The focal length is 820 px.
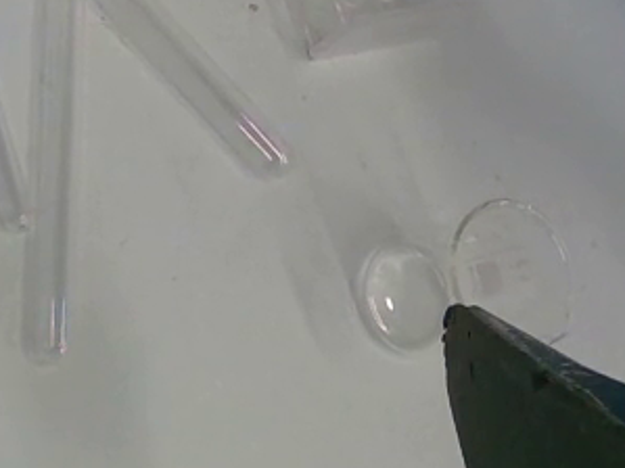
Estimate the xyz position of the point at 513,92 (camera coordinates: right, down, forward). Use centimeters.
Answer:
(10.0, -7.1, 42.6)

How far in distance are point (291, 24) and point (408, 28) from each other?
0.064 m

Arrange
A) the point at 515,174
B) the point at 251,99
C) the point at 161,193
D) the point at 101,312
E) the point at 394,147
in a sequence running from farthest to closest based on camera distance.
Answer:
the point at 515,174 > the point at 394,147 > the point at 251,99 > the point at 161,193 > the point at 101,312

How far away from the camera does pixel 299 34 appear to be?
1.221 feet

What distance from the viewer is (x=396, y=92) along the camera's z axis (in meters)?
0.391

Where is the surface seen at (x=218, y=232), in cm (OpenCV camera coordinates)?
(-3.9, 0.0, 33.3)

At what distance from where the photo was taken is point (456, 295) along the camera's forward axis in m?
0.383

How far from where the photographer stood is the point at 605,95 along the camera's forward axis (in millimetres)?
456

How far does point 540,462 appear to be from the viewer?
0.108 meters

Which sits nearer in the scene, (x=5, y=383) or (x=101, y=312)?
(x=5, y=383)

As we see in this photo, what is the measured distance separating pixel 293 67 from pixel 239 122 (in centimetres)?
4.0

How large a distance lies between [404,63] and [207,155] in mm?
116

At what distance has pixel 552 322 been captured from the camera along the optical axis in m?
0.408

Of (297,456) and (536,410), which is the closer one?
(536,410)

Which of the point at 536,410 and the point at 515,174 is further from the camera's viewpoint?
the point at 515,174

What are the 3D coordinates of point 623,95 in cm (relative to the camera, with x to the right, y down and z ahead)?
(16.7, -7.5, 46.3)

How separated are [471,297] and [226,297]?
0.400 ft

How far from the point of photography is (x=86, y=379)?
296mm

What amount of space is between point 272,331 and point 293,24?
14.0cm

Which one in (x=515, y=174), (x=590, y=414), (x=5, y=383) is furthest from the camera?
(x=515, y=174)

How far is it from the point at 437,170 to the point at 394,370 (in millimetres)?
98

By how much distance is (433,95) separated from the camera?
401 mm

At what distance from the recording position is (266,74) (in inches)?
14.15
